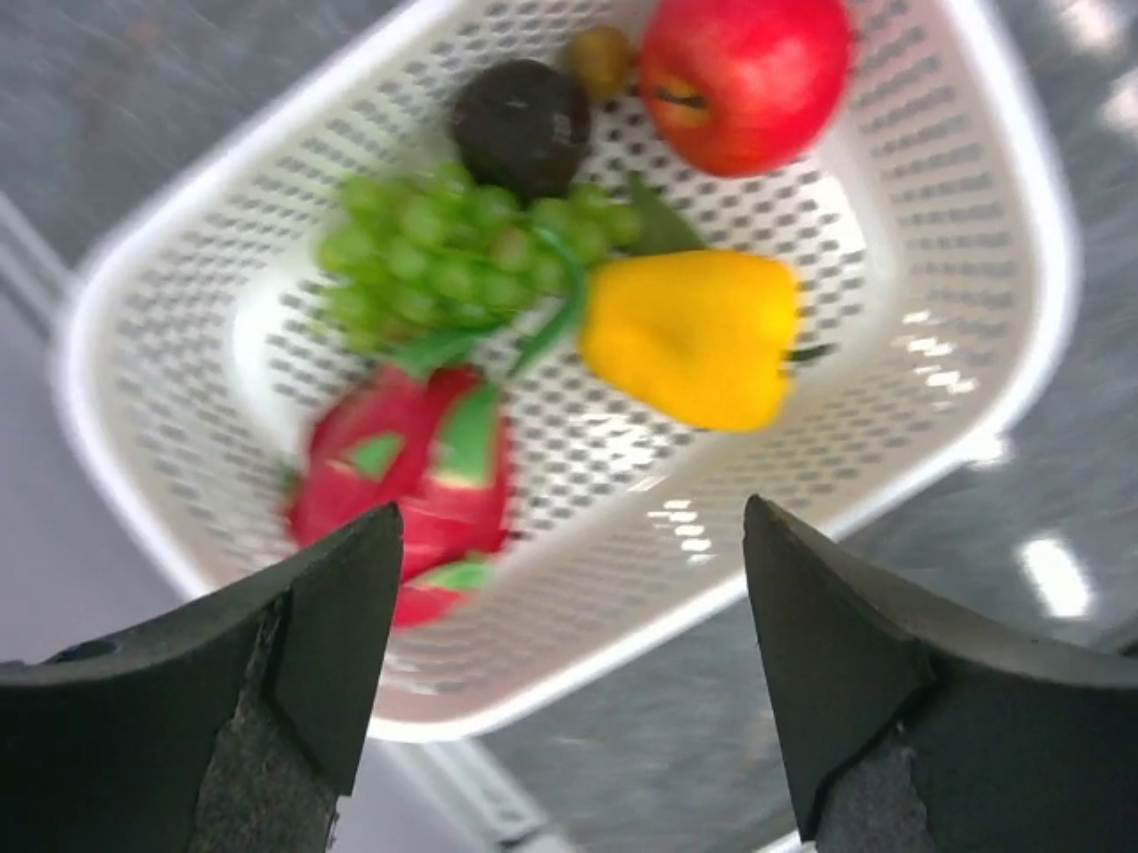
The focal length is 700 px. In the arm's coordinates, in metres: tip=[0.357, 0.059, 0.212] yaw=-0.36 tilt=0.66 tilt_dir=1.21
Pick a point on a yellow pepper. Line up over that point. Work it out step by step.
Yellow pepper: pixel (689, 329)
Going straight down, the gripper lands at: (575, 377)
Gap right in the picture: about 0.045 m
Gap up in the picture: about 0.029 m
Picture right, in the arm's axes = (cos(yaw), sin(yaw)) = (cos(-0.36), sin(-0.36)) = (0.936, -0.352)
Picture up, in the arm's axes = (-sin(yaw), cos(yaw)) = (0.352, 0.936)
Move = gap right * picture right + gap up * picture up = 0.045 * (0.936, -0.352) + 0.029 * (0.352, 0.936) = (0.052, 0.011) m
New position = tip + move = (0.357, 0.059) + (0.052, 0.011) = (0.409, 0.070) m
Distance to move = sqrt(0.052^2 + 0.011^2) = 0.053 m
Lined up before moving (within 0.02 m)? 0.053 >= 0.02, so no
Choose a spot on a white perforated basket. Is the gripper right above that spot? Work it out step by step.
White perforated basket: pixel (921, 223)
Going straight down, the gripper lands at: (575, 377)
Gap right in the picture: about 0.146 m
Gap up in the picture: about 0.070 m
Picture right, in the arm's axes = (cos(yaw), sin(yaw)) = (cos(-0.36), sin(-0.36)) = (0.936, -0.352)
Picture up, in the arm's axes = (-sin(yaw), cos(yaw)) = (0.352, 0.936)
Move = gap right * picture right + gap up * picture up = 0.146 * (0.936, -0.352) + 0.070 * (0.352, 0.936) = (0.161, 0.014) m
New position = tip + move = (0.357, 0.059) + (0.161, 0.014) = (0.518, 0.073) m
Distance to move = sqrt(0.161^2 + 0.014^2) = 0.162 m
Lined up (within 0.02 m)? 0.162 >= 0.02, so no
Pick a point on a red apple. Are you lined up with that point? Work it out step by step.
Red apple: pixel (740, 75)
Going straight down, the gripper lands at: (575, 377)
Gap right in the picture: about 0.058 m
Gap up in the picture: about 0.117 m
Picture right, in the arm's axes = (cos(yaw), sin(yaw)) = (cos(-0.36), sin(-0.36)) = (0.936, -0.352)
Picture up, in the arm's axes = (-sin(yaw), cos(yaw)) = (0.352, 0.936)
Move = gap right * picture right + gap up * picture up = 0.058 * (0.936, -0.352) + 0.117 * (0.352, 0.936) = (0.095, 0.089) m
New position = tip + move = (0.357, 0.059) + (0.095, 0.089) = (0.452, 0.148) m
Distance to move = sqrt(0.095^2 + 0.089^2) = 0.130 m
Lined up (within 0.02 m)? 0.130 >= 0.02, so no
